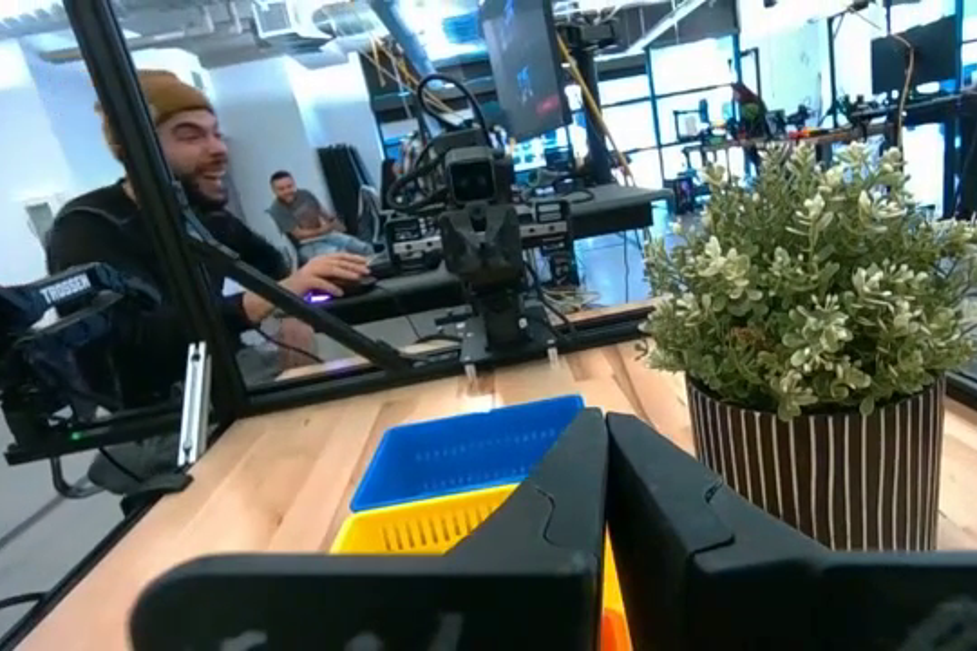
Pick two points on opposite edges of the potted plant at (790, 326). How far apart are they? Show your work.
True size ≈ 14.9 cm
Endpoints: (651, 285), (944, 372)
Size in pixels = √((944 − 651)² + (372 − 285)²) = 306 px
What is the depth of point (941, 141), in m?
3.632
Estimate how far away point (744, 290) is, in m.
0.279
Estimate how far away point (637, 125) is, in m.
4.172
